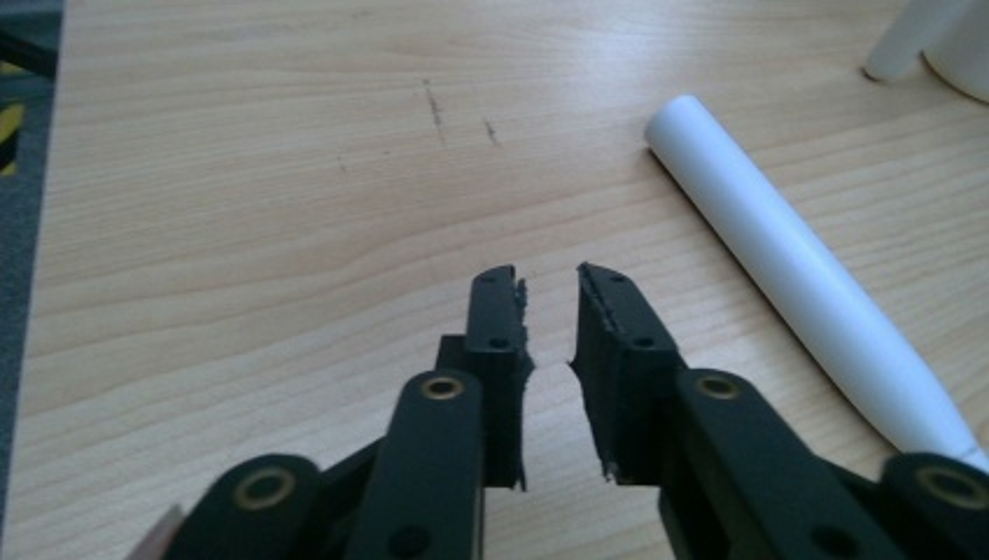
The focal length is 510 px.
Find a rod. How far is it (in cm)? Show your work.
Location: (805, 281)
Edges: (787, 321), (846, 271)
Span in the image = sqrt((846 - 787)^2 + (321 - 271)^2) = 77 px
Real span: about 2.5 cm
Depth = focal length * real span / span in the image = 510 * 2.5 / 77 = 16.6 cm
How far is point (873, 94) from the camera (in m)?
0.249
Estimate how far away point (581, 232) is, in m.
0.192
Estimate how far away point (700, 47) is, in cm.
25.7
